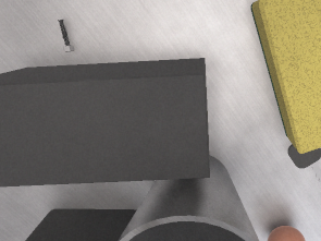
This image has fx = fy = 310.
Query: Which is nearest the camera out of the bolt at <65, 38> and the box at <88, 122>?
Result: the box
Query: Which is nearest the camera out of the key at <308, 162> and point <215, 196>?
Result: point <215, 196>
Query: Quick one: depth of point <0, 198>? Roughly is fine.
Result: about 11 in
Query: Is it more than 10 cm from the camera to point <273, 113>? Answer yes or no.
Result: yes
